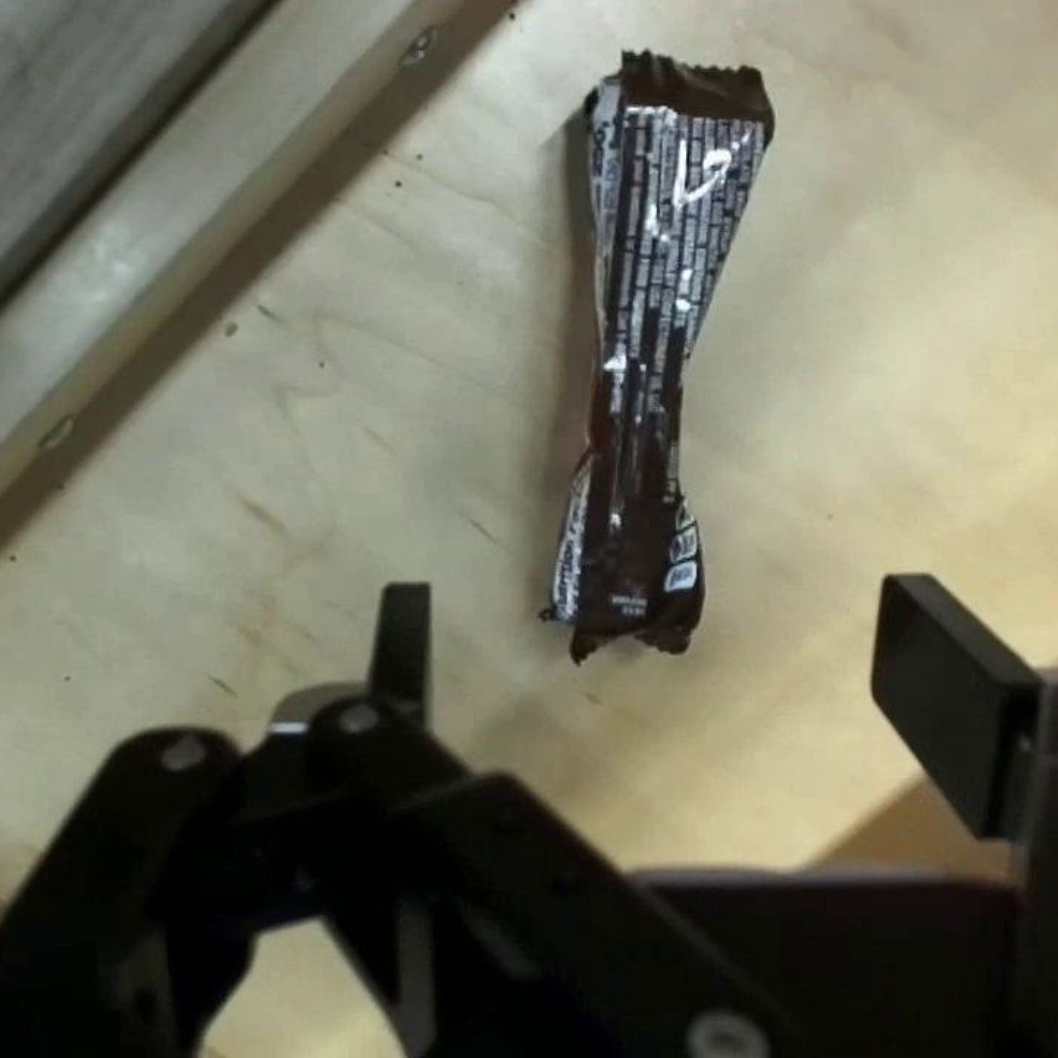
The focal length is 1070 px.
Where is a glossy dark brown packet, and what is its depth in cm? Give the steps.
Location: (681, 122)
Opposite edges: (636, 637), (684, 66)
Span in the image = √((684 − 636)² + (637 − 66)²) = 573 px
Actual span ≈ 11.8 cm
Depth = focal length × actual span ÷ span in the image = 1070 × 11.8 ÷ 573 = 22.0 cm
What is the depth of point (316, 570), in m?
0.256
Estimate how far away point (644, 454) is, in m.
0.223
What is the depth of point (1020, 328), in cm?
24.6
